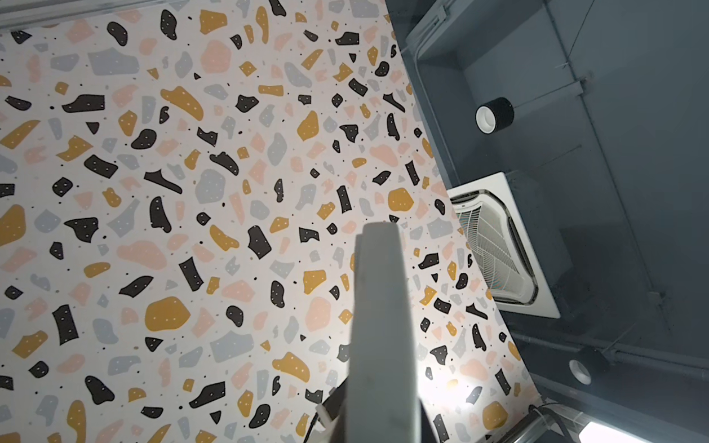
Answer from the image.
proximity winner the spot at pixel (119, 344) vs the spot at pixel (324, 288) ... The spot at pixel (119, 344).
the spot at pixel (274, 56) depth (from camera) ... 76.3 cm.
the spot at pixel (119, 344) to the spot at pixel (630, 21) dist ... 278.4 cm.
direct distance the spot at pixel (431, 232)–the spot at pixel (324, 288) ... 28.3 cm.
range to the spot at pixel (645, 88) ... 214.7 cm.
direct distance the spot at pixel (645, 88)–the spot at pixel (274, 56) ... 240.1 cm.
